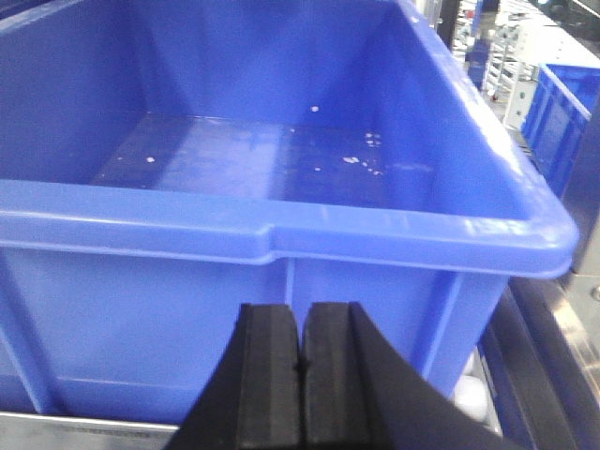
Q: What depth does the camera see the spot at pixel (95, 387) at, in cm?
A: 24.3
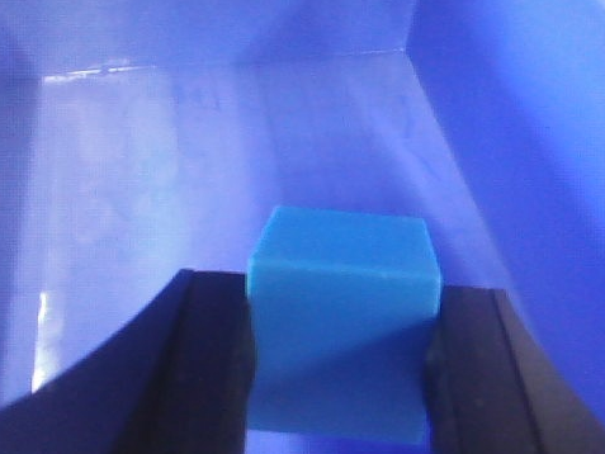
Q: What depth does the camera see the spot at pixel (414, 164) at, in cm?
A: 42.1
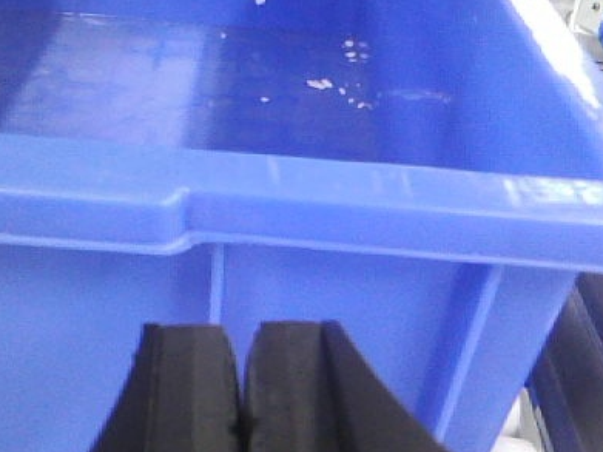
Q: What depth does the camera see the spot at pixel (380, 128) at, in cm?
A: 50.1
